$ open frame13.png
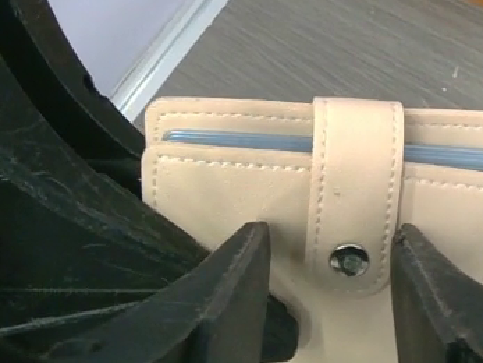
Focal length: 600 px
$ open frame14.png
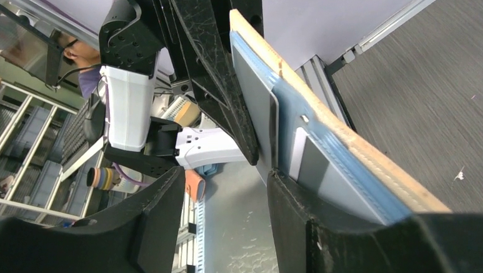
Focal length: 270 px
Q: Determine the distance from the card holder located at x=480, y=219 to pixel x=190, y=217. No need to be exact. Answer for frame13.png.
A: The distance of the card holder located at x=480, y=219 from pixel x=190, y=217 is about 69 mm.
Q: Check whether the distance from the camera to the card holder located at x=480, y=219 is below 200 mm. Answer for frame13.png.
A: Yes.
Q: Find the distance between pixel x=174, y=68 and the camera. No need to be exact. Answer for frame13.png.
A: The distance from the camera to pixel x=174, y=68 is 608 mm.
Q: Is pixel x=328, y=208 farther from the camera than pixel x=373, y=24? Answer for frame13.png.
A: No.
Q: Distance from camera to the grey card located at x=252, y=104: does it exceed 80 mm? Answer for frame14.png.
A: Yes.
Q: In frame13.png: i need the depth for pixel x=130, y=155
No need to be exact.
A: The camera is separated from pixel x=130, y=155 by 157 mm.
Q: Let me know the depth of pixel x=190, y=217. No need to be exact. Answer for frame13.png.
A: Pixel x=190, y=217 appears at a camera distance of 146 mm.
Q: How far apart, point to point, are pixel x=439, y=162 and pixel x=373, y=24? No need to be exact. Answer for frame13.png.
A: The distance from pixel x=439, y=162 to pixel x=373, y=24 is 408 mm.
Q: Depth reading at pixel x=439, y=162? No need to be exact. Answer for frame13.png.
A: The estimated depth of pixel x=439, y=162 from the camera is 141 mm.
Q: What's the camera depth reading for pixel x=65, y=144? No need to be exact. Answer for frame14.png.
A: From the lens, pixel x=65, y=144 is about 797 mm away.
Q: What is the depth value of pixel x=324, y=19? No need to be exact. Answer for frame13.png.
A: Along the camera's viewing axis, pixel x=324, y=19 is 545 mm out.
